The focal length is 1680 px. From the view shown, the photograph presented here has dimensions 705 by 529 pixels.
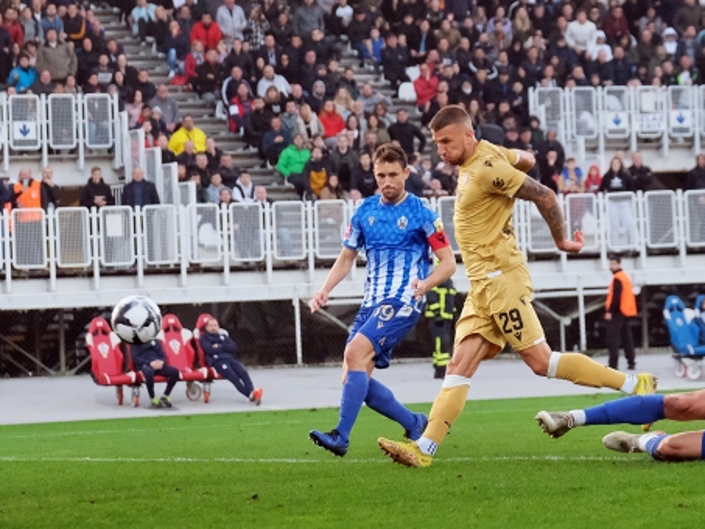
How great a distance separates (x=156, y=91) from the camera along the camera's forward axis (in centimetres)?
2923

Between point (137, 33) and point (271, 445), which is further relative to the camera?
point (137, 33)

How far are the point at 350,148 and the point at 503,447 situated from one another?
52.7 ft

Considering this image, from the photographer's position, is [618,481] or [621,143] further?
[621,143]

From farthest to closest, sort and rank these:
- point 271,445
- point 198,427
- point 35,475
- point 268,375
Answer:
point 268,375
point 198,427
point 271,445
point 35,475

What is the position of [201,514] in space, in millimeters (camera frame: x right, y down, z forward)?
(-726, 1201, 8101)

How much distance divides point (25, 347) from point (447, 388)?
1700 cm

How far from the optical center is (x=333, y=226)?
26264mm

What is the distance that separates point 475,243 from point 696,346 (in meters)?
13.8

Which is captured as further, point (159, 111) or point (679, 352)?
point (159, 111)

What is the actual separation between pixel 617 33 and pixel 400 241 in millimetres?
23318

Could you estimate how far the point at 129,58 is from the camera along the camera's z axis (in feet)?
104

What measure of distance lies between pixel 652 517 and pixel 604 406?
2.48m

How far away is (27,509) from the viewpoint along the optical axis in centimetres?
861

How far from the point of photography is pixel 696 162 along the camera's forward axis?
2970cm

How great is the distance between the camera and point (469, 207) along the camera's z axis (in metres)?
10.6

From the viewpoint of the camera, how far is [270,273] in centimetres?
2612

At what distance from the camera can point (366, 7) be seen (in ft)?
109

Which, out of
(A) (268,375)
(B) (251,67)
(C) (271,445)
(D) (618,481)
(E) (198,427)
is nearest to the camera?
(D) (618,481)

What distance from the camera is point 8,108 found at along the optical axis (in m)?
27.2

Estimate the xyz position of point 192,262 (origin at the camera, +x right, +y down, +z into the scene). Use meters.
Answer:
(-2.43, -0.04, 25.61)

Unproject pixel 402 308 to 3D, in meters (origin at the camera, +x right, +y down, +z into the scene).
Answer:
(0.33, 0.30, 11.21)

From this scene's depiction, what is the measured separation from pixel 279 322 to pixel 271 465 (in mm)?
16105
